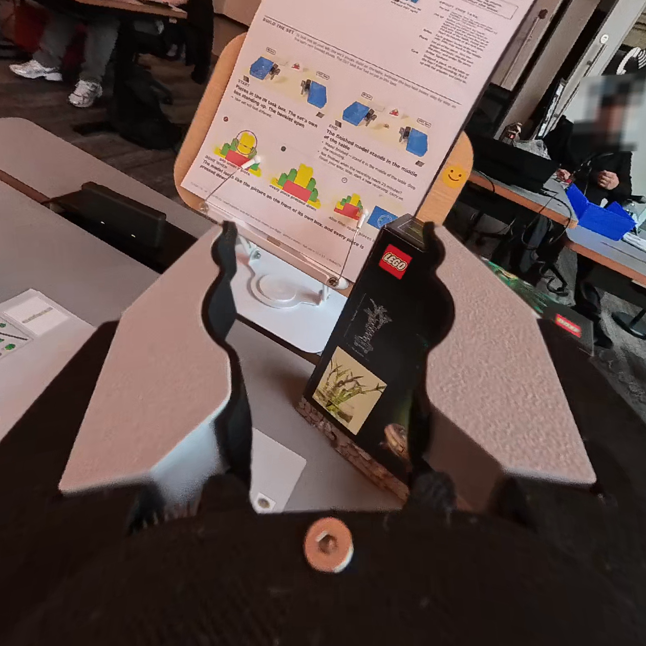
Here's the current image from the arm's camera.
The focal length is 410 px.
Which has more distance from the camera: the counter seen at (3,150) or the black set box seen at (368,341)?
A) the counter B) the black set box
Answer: A
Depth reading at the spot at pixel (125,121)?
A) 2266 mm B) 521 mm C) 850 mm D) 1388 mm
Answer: A
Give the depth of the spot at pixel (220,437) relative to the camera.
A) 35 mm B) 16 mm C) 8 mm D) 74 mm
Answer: D
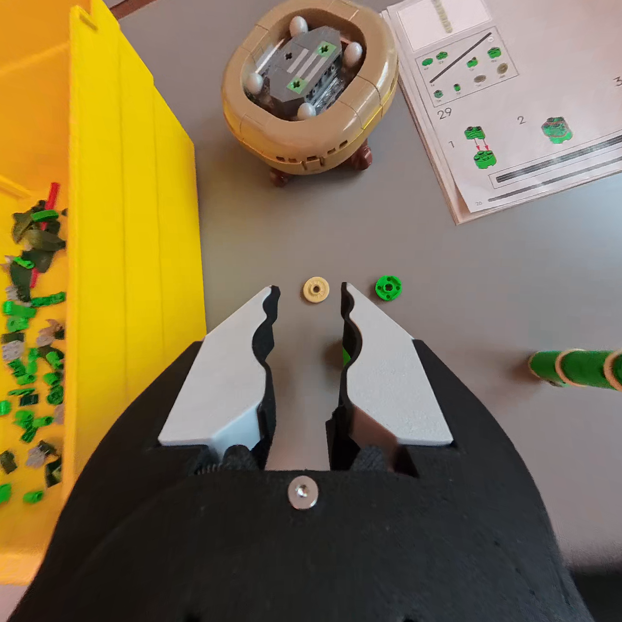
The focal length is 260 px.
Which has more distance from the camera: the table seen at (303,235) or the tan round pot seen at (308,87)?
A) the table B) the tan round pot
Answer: A
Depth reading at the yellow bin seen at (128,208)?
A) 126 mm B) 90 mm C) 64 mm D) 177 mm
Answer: A
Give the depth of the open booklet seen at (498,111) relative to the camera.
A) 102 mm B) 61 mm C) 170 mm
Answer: C
